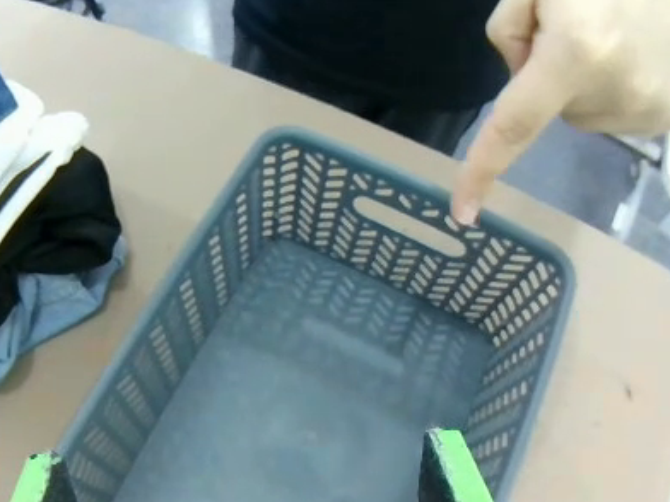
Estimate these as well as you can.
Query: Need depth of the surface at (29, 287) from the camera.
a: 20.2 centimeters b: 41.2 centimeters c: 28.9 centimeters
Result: b
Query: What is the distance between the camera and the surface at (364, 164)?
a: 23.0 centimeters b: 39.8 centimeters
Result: b
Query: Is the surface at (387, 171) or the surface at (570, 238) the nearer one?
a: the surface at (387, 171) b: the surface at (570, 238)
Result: a
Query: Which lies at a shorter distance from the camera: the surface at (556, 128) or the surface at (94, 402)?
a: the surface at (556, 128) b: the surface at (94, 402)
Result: b
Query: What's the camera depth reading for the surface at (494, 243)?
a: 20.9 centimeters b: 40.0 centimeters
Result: b
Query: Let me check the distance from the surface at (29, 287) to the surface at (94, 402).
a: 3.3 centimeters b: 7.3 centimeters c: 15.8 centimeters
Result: c
